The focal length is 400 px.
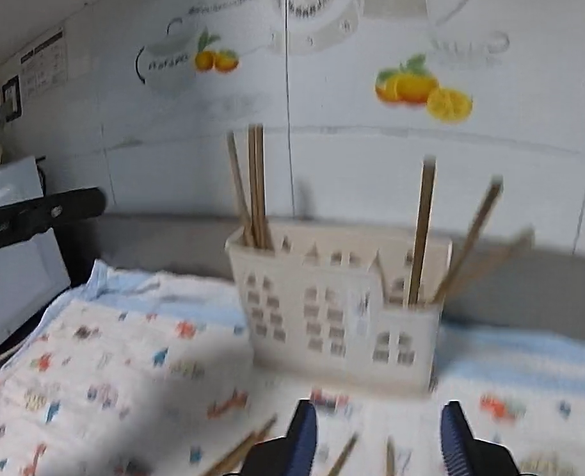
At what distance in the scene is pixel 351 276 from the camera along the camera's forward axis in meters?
0.30

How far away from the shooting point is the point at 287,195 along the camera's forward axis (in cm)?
48.1

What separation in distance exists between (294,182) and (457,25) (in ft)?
0.84

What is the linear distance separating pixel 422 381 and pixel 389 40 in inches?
13.37

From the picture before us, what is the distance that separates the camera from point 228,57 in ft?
1.44

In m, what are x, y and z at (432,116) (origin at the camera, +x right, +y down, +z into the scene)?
(0.135, -0.129, 0.373)

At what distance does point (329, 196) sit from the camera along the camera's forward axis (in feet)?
1.50

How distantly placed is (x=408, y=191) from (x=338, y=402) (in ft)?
0.77

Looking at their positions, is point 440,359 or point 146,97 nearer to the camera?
point 440,359

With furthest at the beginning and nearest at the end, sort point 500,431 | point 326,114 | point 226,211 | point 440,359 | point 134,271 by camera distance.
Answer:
point 134,271 → point 226,211 → point 326,114 → point 440,359 → point 500,431

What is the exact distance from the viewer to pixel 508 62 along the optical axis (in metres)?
0.32

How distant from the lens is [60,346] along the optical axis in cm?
48.5

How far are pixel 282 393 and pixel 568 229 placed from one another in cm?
35.0

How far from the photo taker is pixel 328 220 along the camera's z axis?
18.53 inches

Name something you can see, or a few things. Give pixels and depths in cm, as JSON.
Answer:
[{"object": "cream utensil holder", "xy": [342, 303], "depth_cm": 31.8}, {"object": "patterned cloth", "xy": [121, 384], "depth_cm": 40.5}]

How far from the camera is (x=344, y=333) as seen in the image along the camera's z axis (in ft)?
1.09

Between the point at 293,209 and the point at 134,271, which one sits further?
the point at 134,271

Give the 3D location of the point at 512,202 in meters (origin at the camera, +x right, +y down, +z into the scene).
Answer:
(0.227, -0.046, 0.369)
